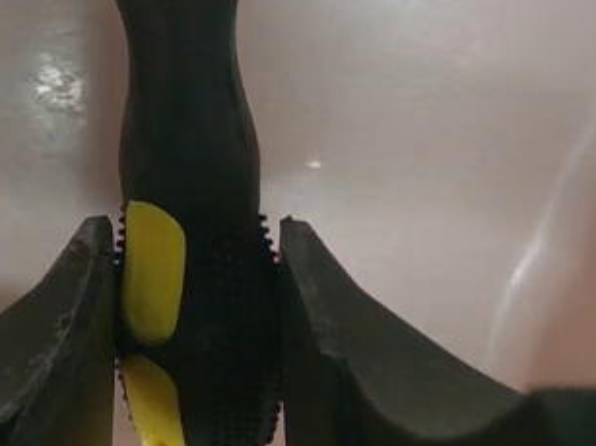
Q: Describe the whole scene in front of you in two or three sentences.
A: A black object with yellow patches and rows of small raised bumps along its sides is between my two dark gripper fingers. It narrows into a neck toward the top of the view. Behind it is a smooth, shiny, pale pinkish surface with a few bright reflections.
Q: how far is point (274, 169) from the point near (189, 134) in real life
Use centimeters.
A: 5.0 cm or so.
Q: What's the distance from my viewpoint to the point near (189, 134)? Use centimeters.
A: Estimated at 11.7 cm.
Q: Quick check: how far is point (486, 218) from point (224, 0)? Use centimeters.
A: Close to 8.5 cm.
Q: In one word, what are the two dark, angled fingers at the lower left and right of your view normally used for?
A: Gripping
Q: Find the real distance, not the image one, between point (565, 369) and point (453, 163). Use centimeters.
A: Roughly 5.0 cm in a straight line.
